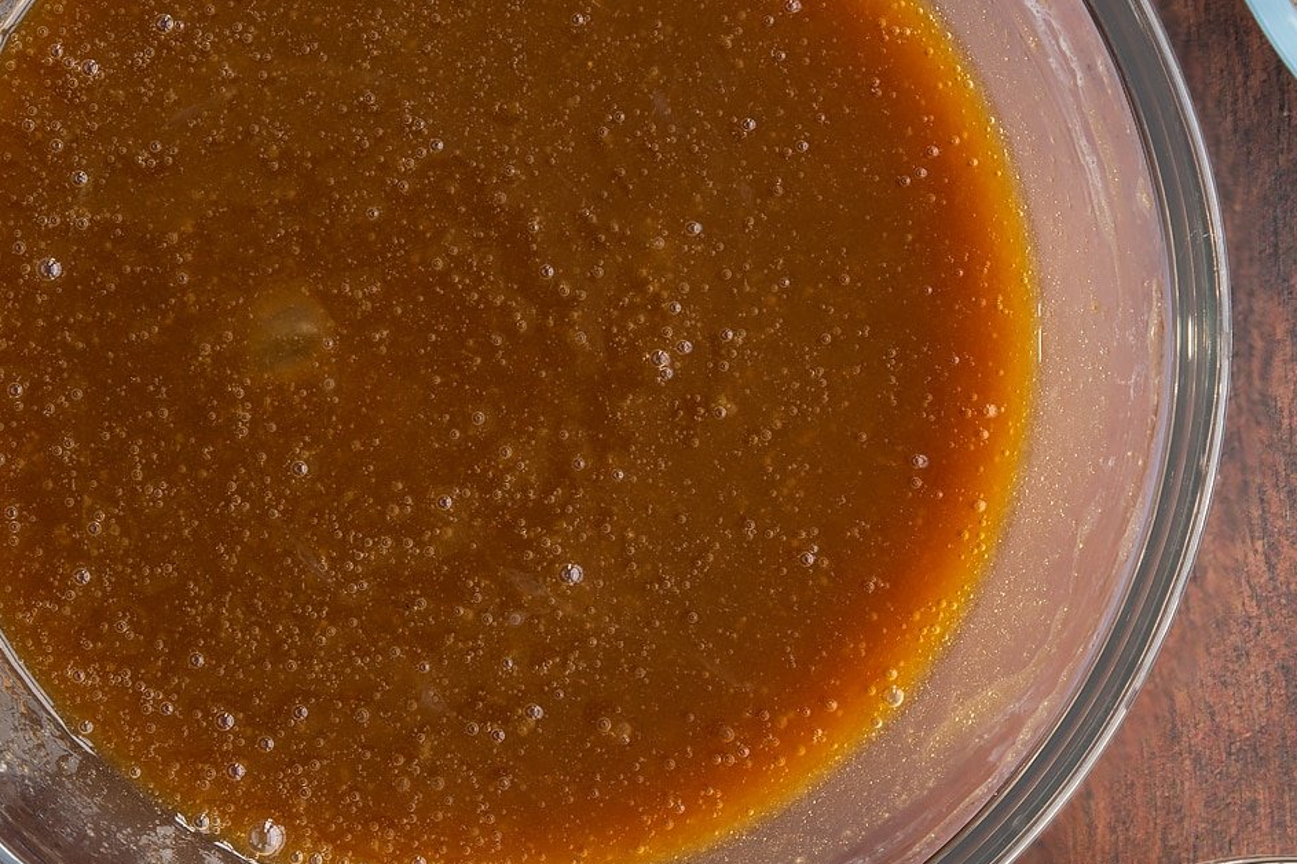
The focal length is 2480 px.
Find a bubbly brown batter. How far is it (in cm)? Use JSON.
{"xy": [476, 336], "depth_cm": 40.0}
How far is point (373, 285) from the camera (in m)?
0.40
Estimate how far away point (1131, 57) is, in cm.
40.3
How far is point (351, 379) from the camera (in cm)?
40.0
